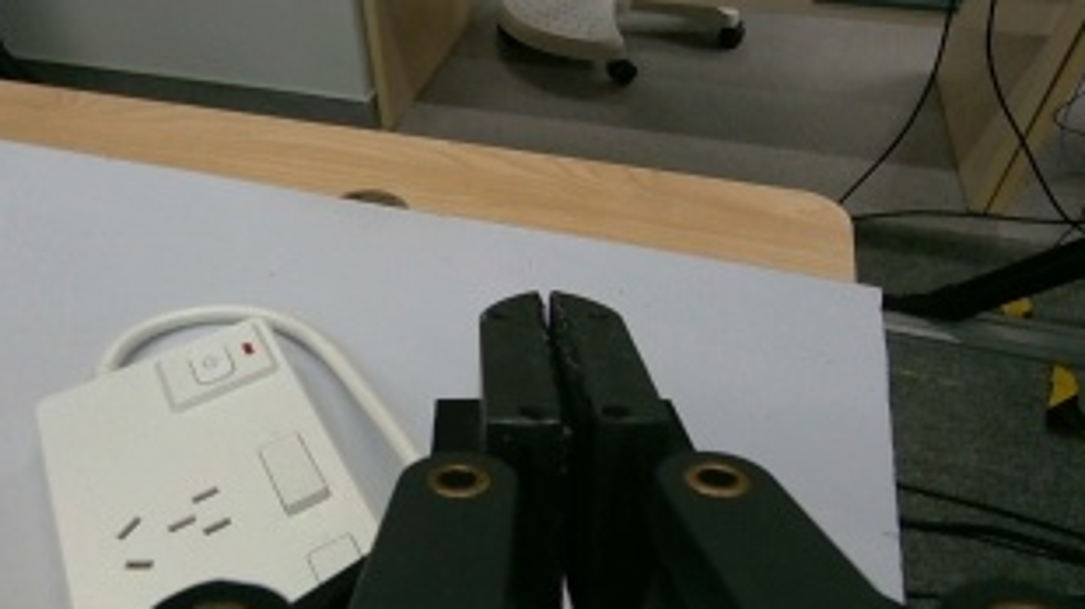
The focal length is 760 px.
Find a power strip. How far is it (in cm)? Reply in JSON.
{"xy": [197, 477], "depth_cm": 23.8}
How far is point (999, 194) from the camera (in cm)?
135.8
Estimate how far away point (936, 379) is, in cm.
112.1
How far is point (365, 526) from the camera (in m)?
0.223
